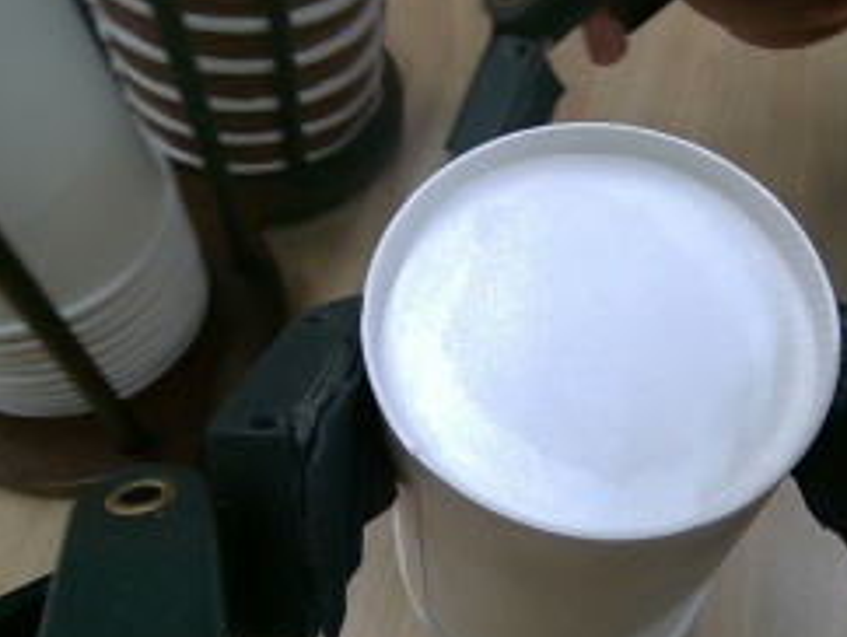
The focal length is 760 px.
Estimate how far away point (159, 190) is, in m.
0.189
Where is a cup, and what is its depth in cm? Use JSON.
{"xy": [603, 327], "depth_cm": 8.0}
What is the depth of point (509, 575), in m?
0.081
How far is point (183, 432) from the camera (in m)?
0.210
